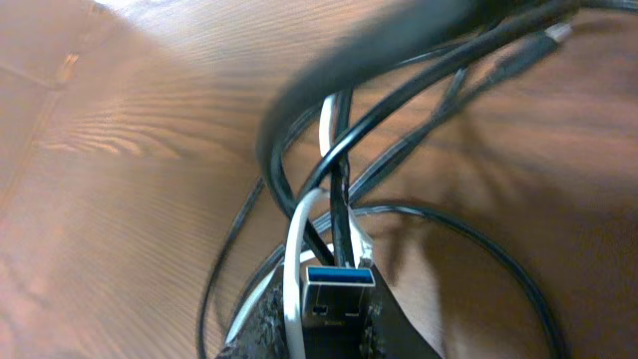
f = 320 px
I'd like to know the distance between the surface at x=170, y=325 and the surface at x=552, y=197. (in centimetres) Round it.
Around 24 cm
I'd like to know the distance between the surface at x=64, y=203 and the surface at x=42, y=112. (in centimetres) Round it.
Around 37 cm
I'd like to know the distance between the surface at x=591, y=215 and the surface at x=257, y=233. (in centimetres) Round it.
Around 16 cm
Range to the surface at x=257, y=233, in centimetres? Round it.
Around 20 cm
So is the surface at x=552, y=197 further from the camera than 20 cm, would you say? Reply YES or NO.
NO
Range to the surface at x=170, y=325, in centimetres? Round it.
Around 22 cm
